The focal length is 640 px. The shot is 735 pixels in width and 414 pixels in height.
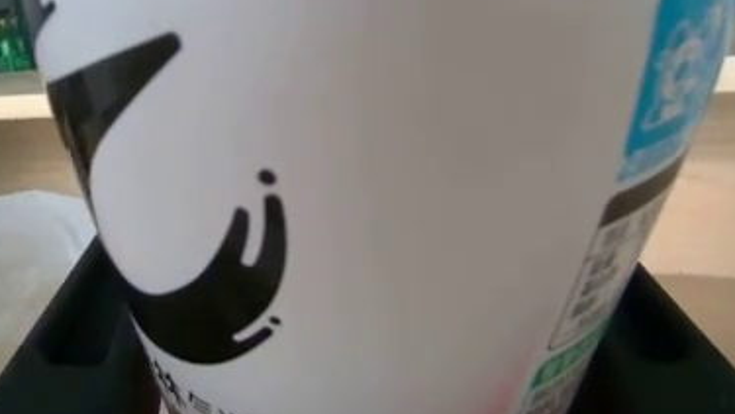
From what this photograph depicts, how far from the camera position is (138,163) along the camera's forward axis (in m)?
0.058

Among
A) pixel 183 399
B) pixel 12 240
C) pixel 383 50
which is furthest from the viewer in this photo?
pixel 12 240

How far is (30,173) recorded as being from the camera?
624 millimetres

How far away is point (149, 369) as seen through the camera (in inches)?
3.40

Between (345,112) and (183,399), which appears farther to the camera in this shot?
(183,399)

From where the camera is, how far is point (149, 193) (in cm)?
5.9

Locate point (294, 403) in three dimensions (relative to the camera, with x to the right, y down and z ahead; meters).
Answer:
(-0.008, 0.021, 0.068)

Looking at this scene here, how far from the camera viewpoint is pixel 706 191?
1.523ft

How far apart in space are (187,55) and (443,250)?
1.11 inches

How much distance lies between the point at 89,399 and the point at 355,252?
0.040 metres

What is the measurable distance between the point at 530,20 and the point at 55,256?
14.57 inches

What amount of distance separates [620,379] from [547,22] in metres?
0.051

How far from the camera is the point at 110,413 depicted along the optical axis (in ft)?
0.240

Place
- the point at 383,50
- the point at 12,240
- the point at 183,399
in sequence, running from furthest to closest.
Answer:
1. the point at 12,240
2. the point at 183,399
3. the point at 383,50

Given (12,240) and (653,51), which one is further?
(12,240)

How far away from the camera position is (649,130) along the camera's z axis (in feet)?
0.192

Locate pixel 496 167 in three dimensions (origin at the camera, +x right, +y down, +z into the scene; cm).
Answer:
(1.1, -0.3, 5.5)

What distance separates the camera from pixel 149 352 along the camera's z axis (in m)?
0.075

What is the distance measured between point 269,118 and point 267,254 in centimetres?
1.3

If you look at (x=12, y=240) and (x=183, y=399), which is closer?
(x=183, y=399)

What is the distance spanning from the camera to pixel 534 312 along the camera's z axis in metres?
0.066

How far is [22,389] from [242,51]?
0.174 feet

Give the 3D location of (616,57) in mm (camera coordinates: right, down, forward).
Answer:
(20, -12, 53)
